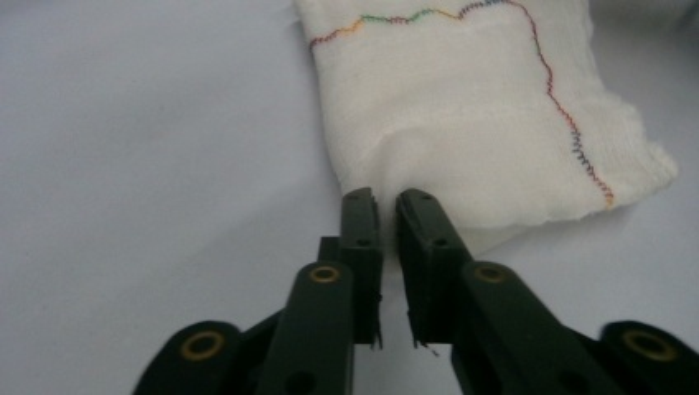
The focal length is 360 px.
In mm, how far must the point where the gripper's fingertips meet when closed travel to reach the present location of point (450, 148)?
32

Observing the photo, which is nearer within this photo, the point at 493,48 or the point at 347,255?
the point at 347,255

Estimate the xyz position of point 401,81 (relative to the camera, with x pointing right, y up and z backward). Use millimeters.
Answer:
(19, 42, -129)

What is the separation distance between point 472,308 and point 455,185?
5.1cm

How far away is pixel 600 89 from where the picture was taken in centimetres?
16.1

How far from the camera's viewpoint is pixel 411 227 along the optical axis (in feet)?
0.274

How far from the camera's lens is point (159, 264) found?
0.116 m

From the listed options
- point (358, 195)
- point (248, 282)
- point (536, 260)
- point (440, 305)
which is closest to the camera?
point (440, 305)

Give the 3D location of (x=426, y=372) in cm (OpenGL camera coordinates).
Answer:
(2.5, -5.7, -11.6)

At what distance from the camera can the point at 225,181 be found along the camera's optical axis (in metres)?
0.131

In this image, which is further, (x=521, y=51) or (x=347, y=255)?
(x=521, y=51)

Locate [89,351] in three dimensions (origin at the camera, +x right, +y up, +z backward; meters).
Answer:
(-0.076, -0.045, -0.104)

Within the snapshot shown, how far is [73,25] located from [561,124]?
0.199 m

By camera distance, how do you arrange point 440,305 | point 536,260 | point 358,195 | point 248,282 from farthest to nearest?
1. point 536,260
2. point 248,282
3. point 358,195
4. point 440,305

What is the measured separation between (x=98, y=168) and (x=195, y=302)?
0.197 feet

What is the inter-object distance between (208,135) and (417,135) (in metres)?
0.080

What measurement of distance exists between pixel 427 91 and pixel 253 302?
0.094 meters

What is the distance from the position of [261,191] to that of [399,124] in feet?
0.183

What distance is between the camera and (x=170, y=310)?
0.111 m

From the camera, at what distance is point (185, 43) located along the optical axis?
15.3 cm

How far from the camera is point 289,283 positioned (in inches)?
4.74

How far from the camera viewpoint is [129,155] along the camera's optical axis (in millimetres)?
129

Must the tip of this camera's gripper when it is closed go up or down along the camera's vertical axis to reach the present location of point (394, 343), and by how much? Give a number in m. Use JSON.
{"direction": "down", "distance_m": 0.041}

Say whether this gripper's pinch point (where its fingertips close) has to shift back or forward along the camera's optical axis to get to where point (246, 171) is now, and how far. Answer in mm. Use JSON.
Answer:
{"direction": "forward", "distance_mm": 21}

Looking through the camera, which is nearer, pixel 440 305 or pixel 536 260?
pixel 440 305

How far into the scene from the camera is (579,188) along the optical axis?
0.382 feet

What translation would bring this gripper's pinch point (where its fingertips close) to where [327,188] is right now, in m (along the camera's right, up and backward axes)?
(-0.018, 0.011, -0.023)
